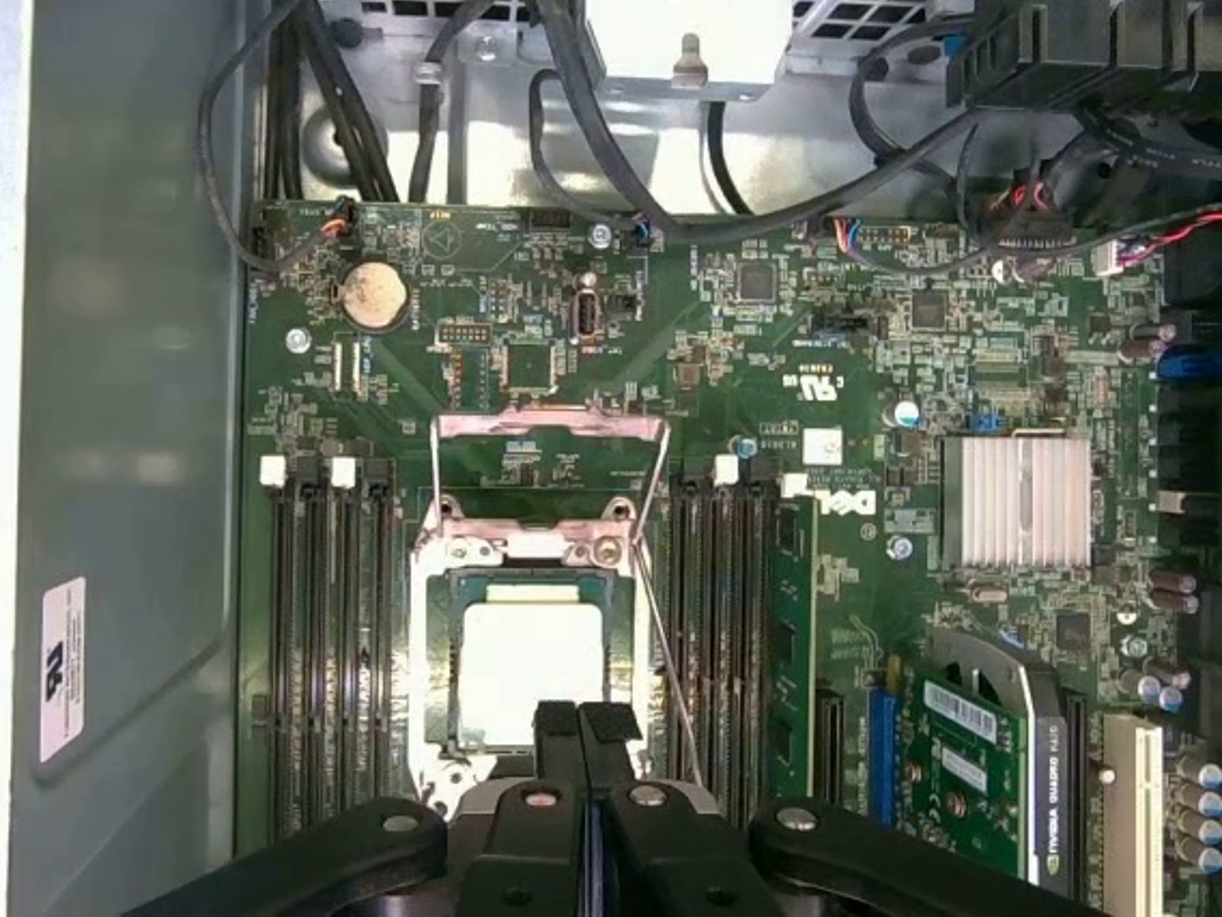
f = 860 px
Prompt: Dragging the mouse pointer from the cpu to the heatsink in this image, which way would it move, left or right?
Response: right

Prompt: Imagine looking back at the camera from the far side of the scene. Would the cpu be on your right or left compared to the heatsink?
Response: right

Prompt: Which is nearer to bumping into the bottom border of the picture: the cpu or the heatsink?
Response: the cpu

